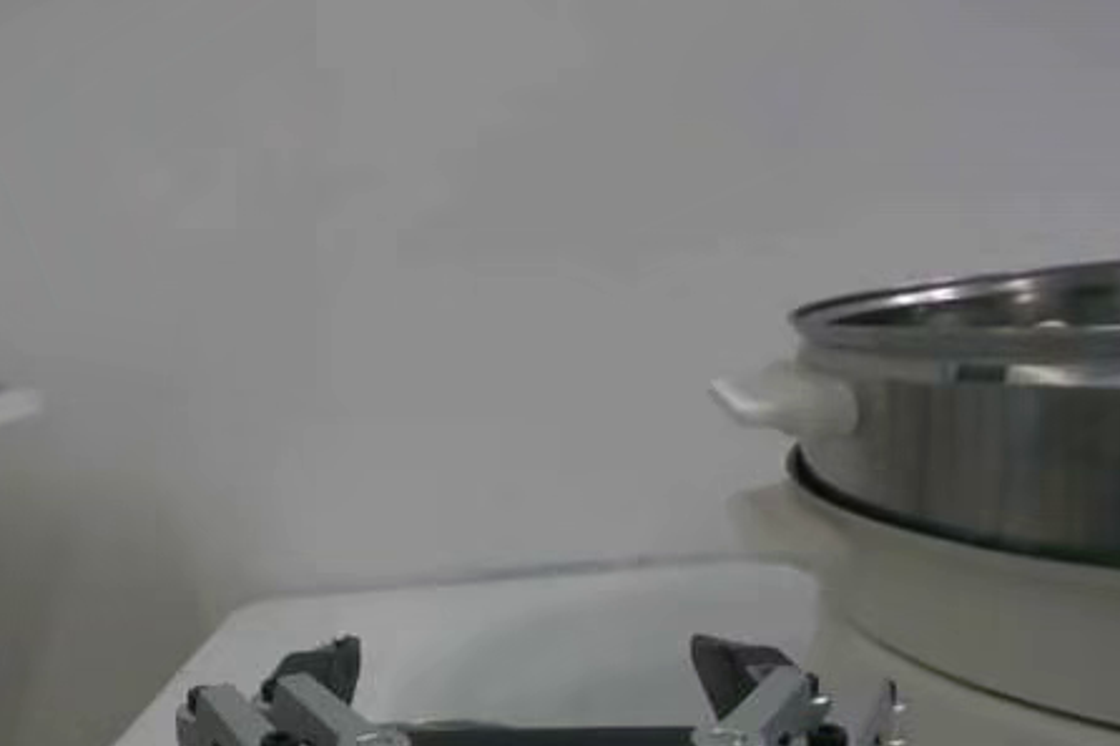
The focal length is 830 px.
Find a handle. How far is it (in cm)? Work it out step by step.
Location: (792, 400)
Opposite edges: (716, 400), (855, 400)
Span in the image = 855 - 716 = 139 px
Actual span ~ 5.5 cm
Distance = focal length * actual span / span in the image = 830 * 5.5 / 139 = 32.8 cm
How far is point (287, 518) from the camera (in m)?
0.724
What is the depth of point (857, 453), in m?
0.323
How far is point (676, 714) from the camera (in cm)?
47.0
